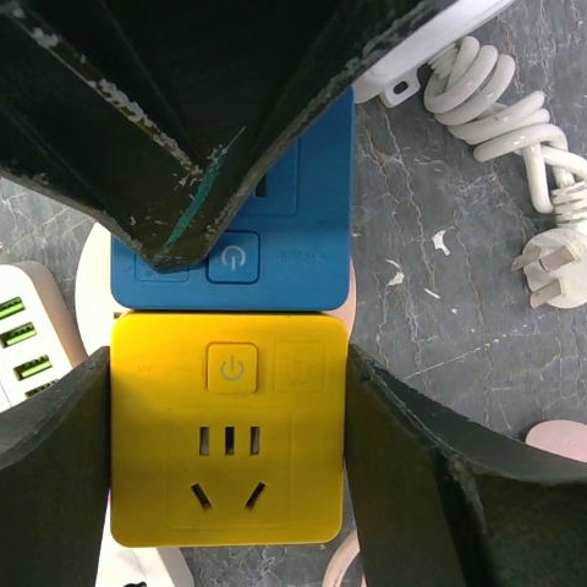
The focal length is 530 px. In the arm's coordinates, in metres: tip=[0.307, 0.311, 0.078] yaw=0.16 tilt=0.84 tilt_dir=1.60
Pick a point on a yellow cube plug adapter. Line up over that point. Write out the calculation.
Yellow cube plug adapter: pixel (228, 442)
Going straight down, the gripper lands at: (230, 354)
Offset right in the picture ≈ -0.003 m
Offset up in the picture ≈ -0.019 m
Picture right, in the arm's axes = (cos(yaw), sin(yaw)) = (cos(0.16), sin(0.16)) = (0.987, 0.159)
Picture up, in the arm's axes = (-sin(yaw), cos(yaw)) = (-0.159, 0.987)
Move = offset right × picture right + offset up × picture up = -0.003 × (0.987, 0.159) + (-0.019) × (-0.159, 0.987) = (0.000, -0.019) m
Target = tip + move = (0.307, 0.311) + (0.000, -0.019) = (0.307, 0.292) m
Distance to move = √(0.000² + (-0.019)²) = 0.019 m
Lined up to begin with (within 0.02 m)? 0.019 < 0.02, so yes
